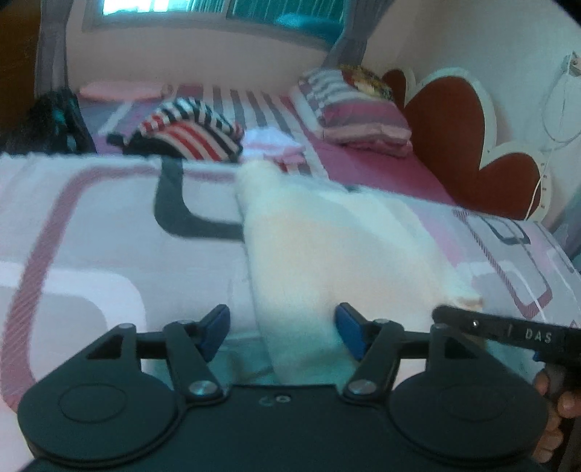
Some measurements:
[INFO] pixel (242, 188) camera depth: 240 mm
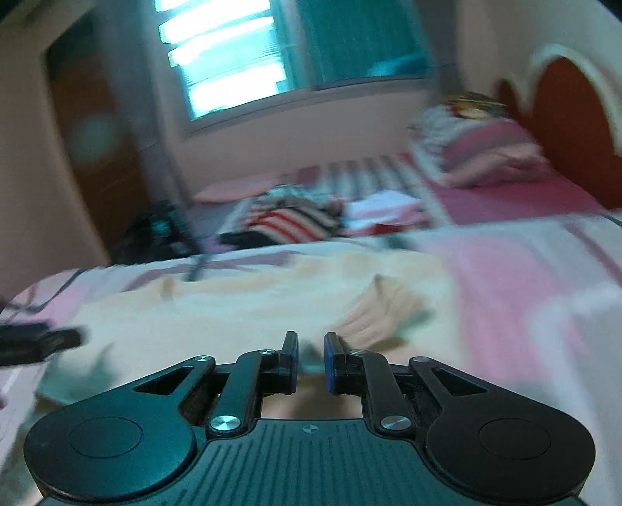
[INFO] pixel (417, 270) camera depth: 231 mm
